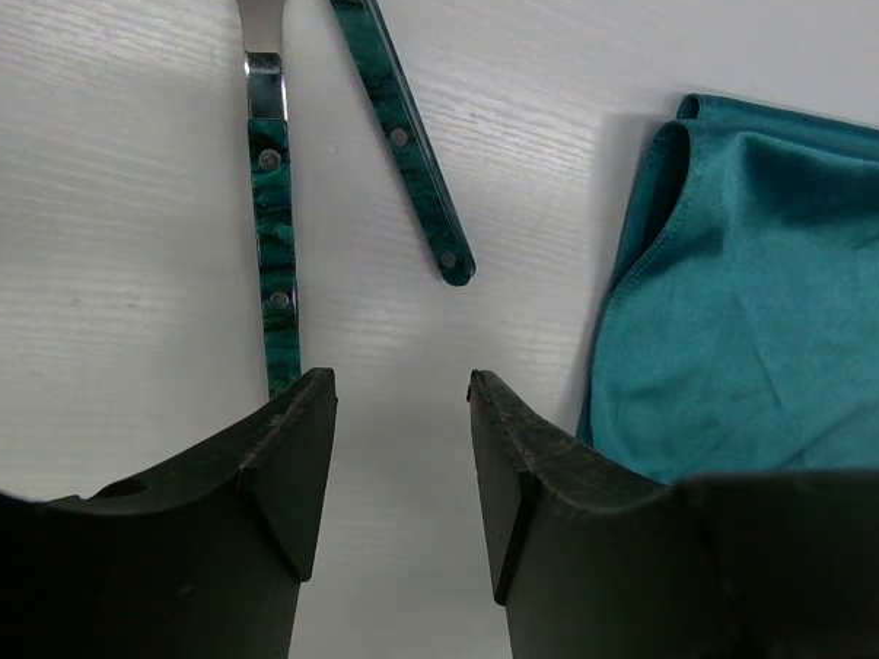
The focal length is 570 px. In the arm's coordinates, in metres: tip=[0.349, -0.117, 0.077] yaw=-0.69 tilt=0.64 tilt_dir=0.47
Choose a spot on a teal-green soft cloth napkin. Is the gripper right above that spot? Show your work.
Teal-green soft cloth napkin: at (738, 360)
Spot straight below the gripper: (356, 308)
Gap right in the image ~ 0.185 m
Gap up in the image ~ -0.045 m
Image right, in the arm's axes = (cos(yaw), sin(yaw)) = (cos(-0.69), sin(-0.69)) = (0.771, -0.637)
Image up, in the arm's axes = (-sin(yaw), cos(yaw)) = (0.637, 0.771)
Move = gap right * image right + gap up * image up = 0.185 * (0.771, -0.637) + (-0.045) * (0.637, 0.771) = (0.114, -0.153) m
Goal = tip + move = (0.349, -0.117) + (0.114, -0.153) = (0.463, -0.270) m
Distance to move = sqrt(0.114**2 + (-0.153)**2) = 0.191 m
Lined up (within 0.02 m)? 0.191 >= 0.02, so no
